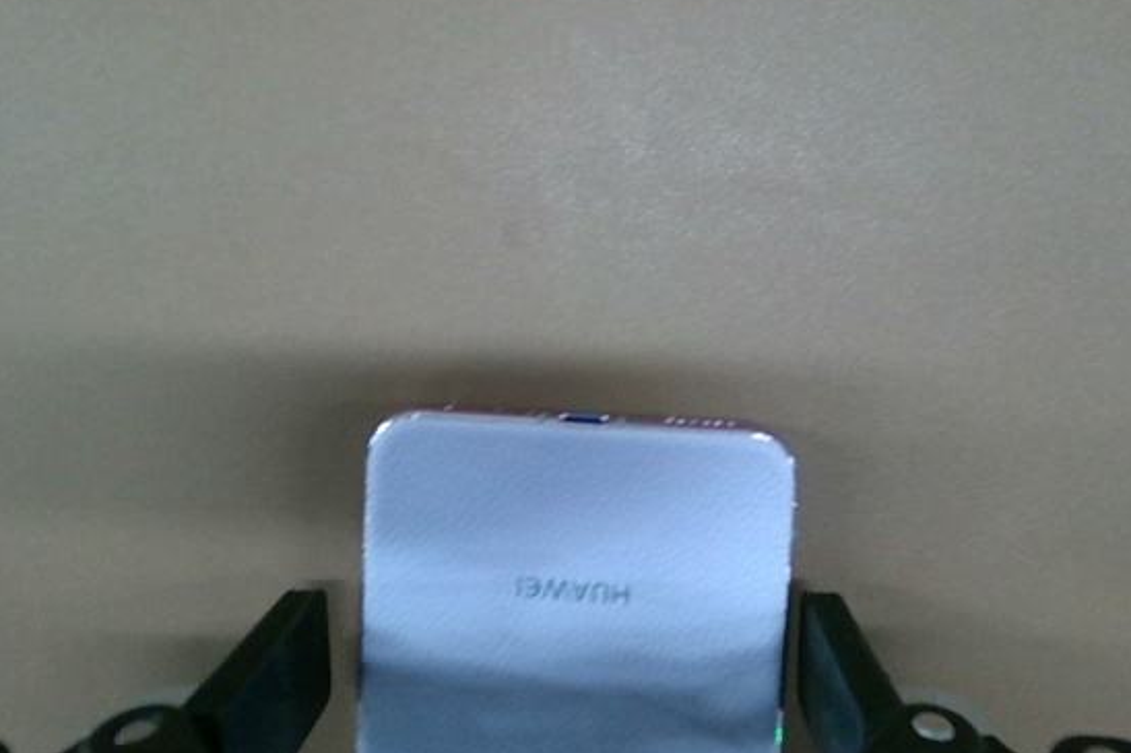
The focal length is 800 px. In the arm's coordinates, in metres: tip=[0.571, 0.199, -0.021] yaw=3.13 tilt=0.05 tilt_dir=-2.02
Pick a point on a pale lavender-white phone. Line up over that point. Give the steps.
Pale lavender-white phone: at (578, 601)
Spot straight below the gripper: (565, 610)
Error right in the image ≈ 0.004 m
Error up in the image ≈ 0.013 m
Image right, in the arm's axes = (cos(yaw), sin(yaw)) = (cos(3.13), sin(3.13)) = (-1.000, 0.012)
Image up, in the arm's axes = (-sin(yaw), cos(yaw)) = (-0.012, -1.000)
Move = error right * image right + error up * image up = 0.004 * (-1.000, 0.012) + 0.013 * (-0.012, -1.000) = (-0.004, -0.013) m
Target = tip + move = (0.571, 0.199) + (-0.004, -0.013) = (0.567, 0.186) m
Length of the move = sqrt((-0.004)^2 + (-0.013)^2) = 0.014 m
Lined up before the move (within 0.02 m)? 0.014 < 0.02, so yes
